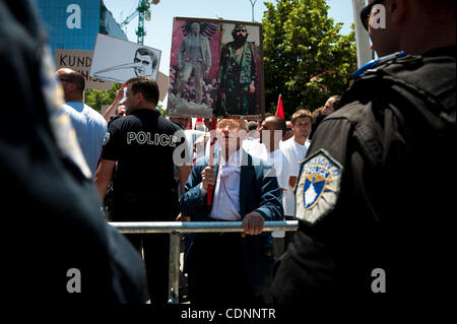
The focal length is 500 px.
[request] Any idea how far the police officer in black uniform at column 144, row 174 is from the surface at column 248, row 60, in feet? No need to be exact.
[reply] 4
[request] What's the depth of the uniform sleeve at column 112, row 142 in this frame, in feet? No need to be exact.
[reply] 11
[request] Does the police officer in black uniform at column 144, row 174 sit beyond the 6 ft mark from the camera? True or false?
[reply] true
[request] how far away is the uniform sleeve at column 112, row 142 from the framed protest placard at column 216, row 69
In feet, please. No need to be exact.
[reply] 3
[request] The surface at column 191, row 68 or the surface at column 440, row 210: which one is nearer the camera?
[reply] surface at column 440, row 210
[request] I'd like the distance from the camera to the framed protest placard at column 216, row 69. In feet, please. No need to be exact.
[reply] 12
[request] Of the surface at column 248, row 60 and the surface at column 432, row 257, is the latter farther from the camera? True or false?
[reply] false
